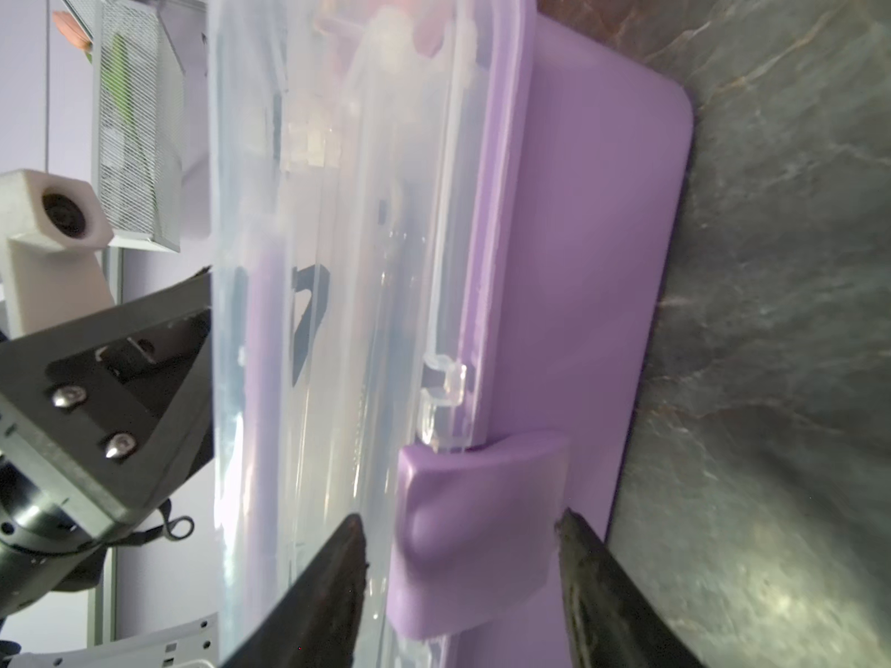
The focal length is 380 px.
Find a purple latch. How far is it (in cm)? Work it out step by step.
Position in the image: (471, 481)
Edges: (470, 628), (485, 447)
Span in the image = √((485 − 470)² + (628 − 447)²) = 182 px
Actual span ≈ 4.5 cm
Depth = focal length × actual span ÷ span in the image = 380 × 4.5 ÷ 182 = 9.4 cm
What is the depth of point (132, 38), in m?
0.471
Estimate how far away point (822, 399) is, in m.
0.085
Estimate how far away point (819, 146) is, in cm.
8.6
